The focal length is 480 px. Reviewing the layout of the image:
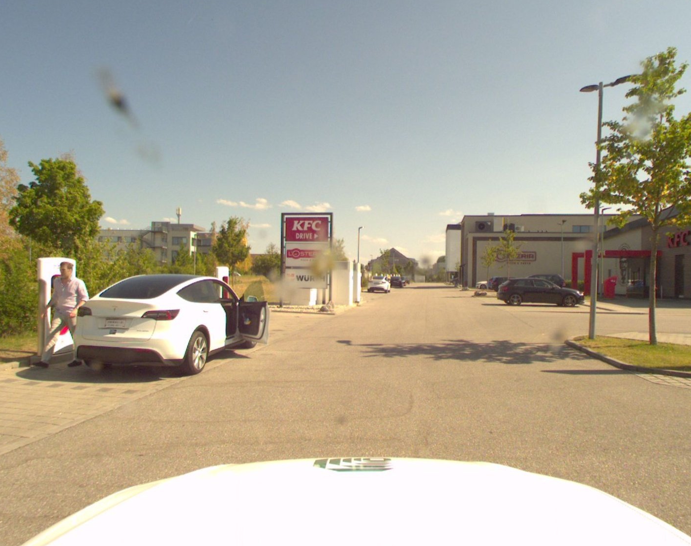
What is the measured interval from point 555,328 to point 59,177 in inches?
670

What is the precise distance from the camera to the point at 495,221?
61390 mm

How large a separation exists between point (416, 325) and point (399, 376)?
7.88 m

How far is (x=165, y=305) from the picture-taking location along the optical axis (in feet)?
24.0

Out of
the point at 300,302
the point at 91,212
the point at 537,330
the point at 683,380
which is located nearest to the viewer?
the point at 683,380

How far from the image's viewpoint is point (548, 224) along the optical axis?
61.8 meters

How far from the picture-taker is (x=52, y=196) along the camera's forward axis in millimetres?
17004

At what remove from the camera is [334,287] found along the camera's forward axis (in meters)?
24.7

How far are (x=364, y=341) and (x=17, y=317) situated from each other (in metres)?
7.82

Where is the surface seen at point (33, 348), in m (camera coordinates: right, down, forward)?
(-6.12, 1.46, 9.35)

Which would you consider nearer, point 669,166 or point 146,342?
point 146,342

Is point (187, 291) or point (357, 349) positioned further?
point (357, 349)

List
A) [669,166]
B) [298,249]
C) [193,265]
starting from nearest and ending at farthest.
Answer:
[669,166], [298,249], [193,265]

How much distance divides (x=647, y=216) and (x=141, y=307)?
9648mm

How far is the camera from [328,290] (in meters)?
24.7

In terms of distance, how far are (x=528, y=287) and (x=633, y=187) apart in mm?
14626

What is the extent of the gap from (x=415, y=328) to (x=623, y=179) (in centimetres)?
687

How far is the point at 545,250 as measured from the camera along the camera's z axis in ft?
192

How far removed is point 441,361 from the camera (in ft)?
28.4

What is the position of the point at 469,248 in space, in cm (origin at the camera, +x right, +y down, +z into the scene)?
(1565, -299, 6012)

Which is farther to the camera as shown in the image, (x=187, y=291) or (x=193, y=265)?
(x=193, y=265)

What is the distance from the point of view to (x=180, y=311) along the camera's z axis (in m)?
7.43

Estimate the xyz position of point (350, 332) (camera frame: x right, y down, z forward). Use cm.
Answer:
(15, 165, 1332)
